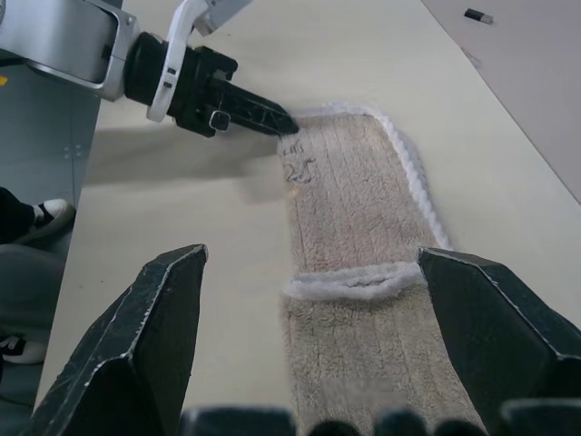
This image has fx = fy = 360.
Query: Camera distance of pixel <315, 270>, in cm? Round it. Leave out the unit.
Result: 23
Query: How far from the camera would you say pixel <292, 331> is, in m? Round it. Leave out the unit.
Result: 0.21
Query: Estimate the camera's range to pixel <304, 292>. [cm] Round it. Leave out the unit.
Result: 22
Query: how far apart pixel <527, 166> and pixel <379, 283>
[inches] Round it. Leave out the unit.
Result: 7
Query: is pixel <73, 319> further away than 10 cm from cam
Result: Yes
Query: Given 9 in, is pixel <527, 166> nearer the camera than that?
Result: No
